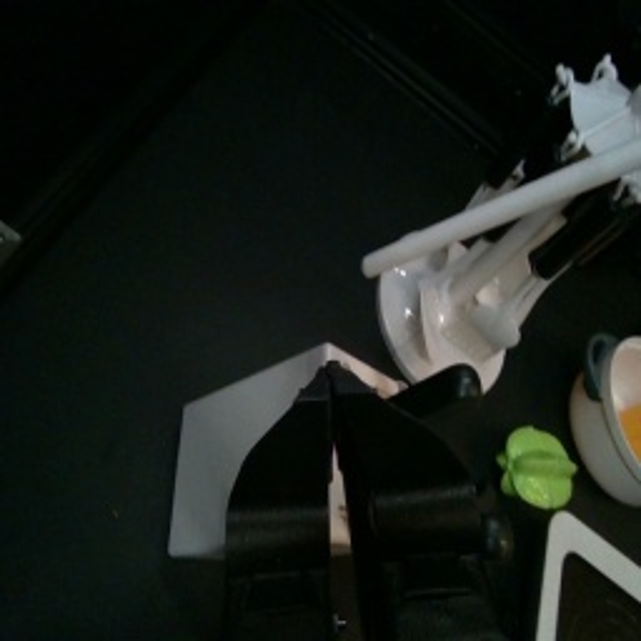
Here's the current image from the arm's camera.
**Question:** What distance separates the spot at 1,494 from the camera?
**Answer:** 10.9 inches

